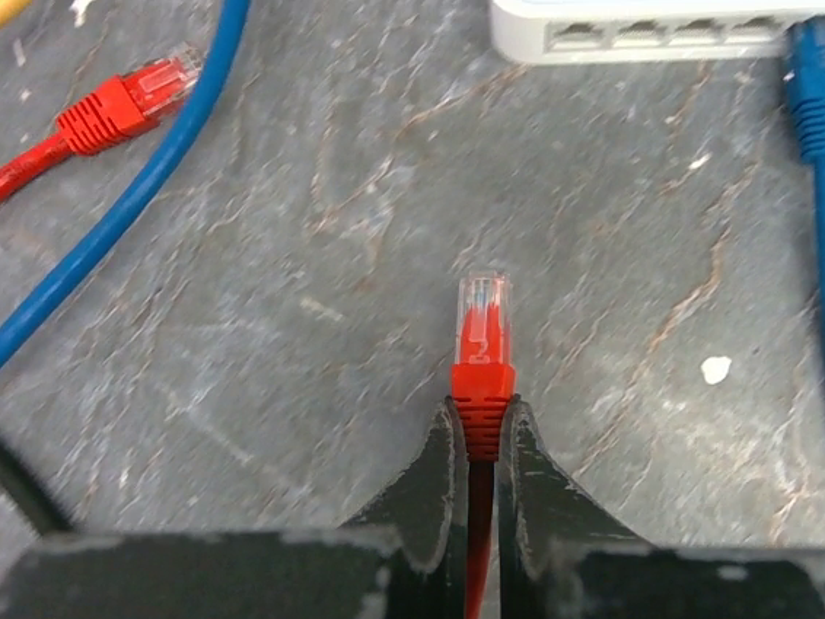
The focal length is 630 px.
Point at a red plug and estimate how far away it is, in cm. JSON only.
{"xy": [124, 108], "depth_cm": 16.5}
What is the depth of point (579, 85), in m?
0.171
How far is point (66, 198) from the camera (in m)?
0.171
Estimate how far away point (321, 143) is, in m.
0.171
